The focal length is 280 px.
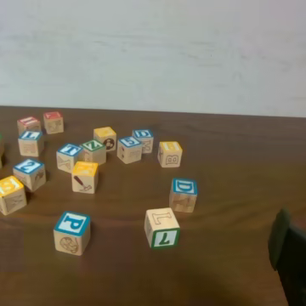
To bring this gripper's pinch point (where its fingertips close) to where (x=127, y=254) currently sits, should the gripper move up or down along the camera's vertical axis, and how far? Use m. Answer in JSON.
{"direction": "down", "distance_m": 0.072}

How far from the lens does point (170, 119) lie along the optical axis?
604mm

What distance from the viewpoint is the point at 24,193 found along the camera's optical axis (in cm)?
31.8

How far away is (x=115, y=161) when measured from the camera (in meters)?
0.440

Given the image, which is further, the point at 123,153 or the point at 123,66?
the point at 123,66

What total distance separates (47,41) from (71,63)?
6.0cm

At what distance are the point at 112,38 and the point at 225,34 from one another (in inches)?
9.08

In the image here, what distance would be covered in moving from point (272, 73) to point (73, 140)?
45.9 centimetres

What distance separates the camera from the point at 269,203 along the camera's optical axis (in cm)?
39.3

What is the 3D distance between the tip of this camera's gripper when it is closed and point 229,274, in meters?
0.226

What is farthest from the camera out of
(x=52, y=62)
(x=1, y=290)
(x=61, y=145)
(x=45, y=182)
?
(x=52, y=62)

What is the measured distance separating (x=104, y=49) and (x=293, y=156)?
1.362ft

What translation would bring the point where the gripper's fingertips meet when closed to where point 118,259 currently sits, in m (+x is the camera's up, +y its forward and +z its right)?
(-0.076, 0.188, -0.028)

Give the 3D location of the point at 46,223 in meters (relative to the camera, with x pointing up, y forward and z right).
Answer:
(-0.082, 0.312, -0.124)

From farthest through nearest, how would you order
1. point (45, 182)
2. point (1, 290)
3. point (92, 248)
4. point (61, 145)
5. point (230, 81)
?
point (230, 81) > point (61, 145) > point (45, 182) > point (92, 248) > point (1, 290)

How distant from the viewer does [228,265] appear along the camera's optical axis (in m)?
0.295

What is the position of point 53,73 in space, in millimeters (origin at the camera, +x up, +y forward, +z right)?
(167, 561, -208)

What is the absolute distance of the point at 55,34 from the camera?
52.4cm

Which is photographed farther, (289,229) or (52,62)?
(52,62)

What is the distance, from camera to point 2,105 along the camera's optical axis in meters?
0.580

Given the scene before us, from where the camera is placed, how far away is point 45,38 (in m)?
0.525

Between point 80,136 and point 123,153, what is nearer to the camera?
point 123,153

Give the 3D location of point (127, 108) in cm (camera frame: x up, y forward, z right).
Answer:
(10.1, 62.6, -5.8)

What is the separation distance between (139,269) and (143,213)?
0.270ft

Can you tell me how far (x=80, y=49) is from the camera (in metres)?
0.545

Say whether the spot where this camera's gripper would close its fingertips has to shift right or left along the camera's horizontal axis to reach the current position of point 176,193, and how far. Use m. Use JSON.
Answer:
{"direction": "right", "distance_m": 0.036}

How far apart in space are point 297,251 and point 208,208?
0.286 metres
